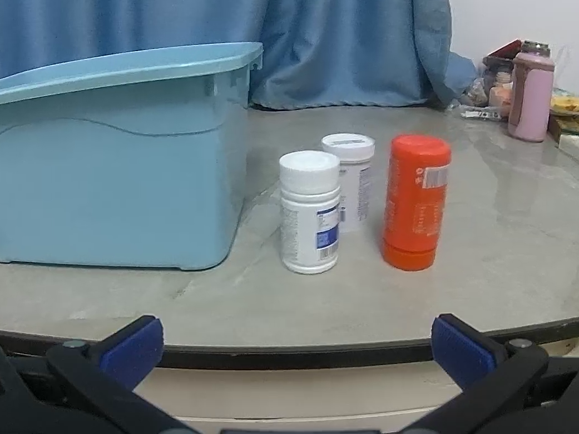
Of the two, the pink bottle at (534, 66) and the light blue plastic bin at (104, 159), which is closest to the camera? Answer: The light blue plastic bin
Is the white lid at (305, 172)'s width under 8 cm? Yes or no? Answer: Yes
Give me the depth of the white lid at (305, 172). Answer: 30.0 cm
